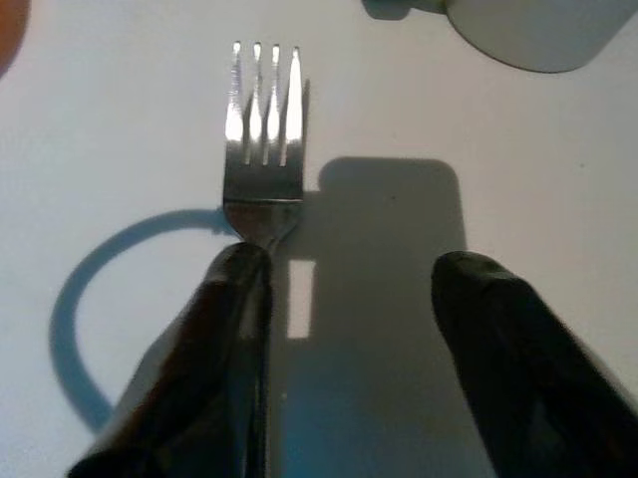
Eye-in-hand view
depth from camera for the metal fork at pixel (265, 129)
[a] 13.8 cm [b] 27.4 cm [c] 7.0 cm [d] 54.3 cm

[a]

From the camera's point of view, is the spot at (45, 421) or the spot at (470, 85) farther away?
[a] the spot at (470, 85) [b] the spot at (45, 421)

[a]

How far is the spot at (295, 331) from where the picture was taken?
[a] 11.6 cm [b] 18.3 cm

[a]

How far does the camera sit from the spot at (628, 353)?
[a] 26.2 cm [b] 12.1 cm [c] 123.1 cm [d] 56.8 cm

[b]

